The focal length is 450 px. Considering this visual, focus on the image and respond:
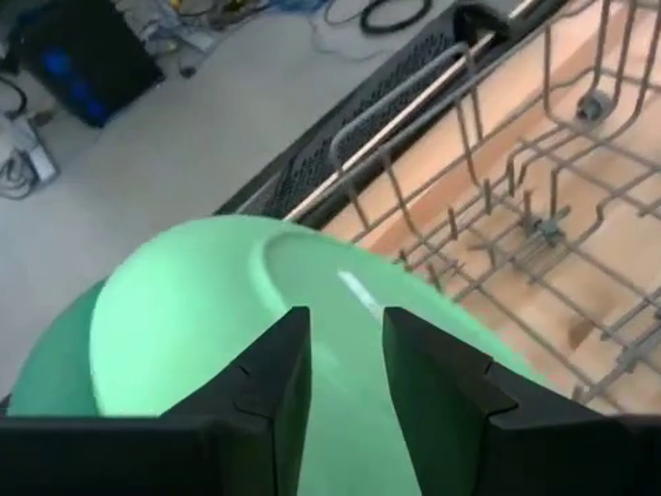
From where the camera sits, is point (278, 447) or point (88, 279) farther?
point (88, 279)

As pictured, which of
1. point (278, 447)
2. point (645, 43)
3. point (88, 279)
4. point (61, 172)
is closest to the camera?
point (278, 447)

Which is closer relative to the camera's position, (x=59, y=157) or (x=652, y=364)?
(x=652, y=364)

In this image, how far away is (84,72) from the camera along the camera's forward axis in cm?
199.7

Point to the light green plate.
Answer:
[274,310]

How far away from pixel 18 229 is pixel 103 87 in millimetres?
780

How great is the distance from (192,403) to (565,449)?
45mm

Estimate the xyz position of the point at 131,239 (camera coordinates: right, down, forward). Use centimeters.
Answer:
(-79.0, -3.5, 172.4)

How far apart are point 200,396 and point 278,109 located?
194.2 centimetres

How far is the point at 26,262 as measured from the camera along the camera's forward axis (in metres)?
1.828

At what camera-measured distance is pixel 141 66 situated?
216.0 centimetres

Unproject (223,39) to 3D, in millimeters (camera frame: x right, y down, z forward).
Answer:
(-565, -1099, 2322)

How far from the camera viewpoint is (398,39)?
1894 mm

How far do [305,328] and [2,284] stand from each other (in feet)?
7.245

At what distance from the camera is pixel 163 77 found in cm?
228.1

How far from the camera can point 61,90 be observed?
6.542 ft

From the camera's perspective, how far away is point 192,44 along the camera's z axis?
93.58 inches

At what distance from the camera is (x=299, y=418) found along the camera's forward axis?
0.272ft
